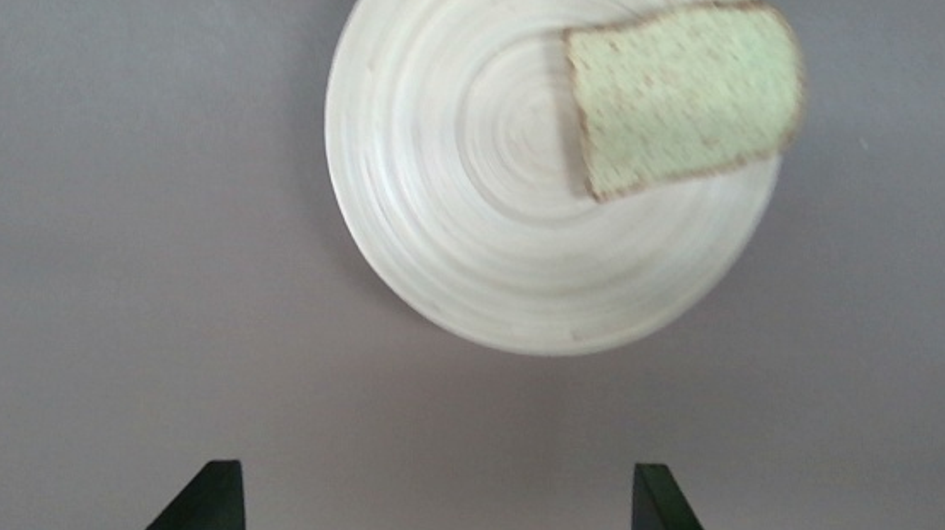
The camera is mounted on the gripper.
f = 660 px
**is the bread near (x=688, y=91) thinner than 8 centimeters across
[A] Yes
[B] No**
[B] No

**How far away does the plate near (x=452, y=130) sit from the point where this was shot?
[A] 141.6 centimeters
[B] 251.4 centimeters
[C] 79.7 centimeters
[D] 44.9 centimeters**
[D] 44.9 centimeters

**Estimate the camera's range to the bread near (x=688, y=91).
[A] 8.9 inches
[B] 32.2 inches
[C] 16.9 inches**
[C] 16.9 inches

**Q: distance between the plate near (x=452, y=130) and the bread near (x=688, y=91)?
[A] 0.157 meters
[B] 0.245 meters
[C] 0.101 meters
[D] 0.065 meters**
[A] 0.157 meters

